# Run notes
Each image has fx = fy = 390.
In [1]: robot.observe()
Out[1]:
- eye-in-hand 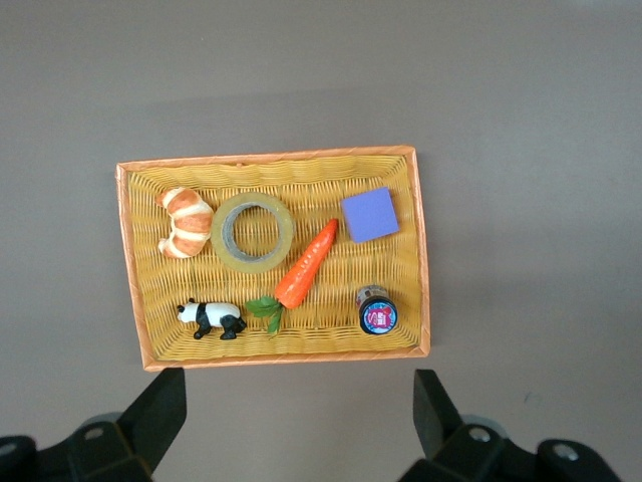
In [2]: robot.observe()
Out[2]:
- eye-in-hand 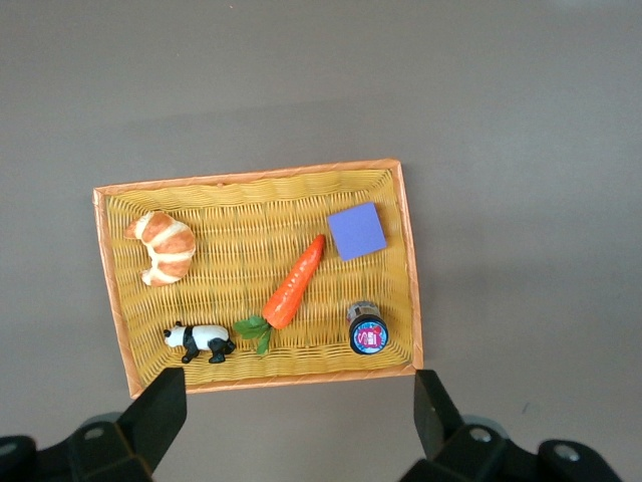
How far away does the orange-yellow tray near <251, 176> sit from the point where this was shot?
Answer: 48.7cm
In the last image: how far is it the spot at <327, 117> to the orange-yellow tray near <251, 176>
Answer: 14.4cm
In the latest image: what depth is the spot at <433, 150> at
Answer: 54.9cm
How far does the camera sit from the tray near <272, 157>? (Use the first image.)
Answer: 50.5cm
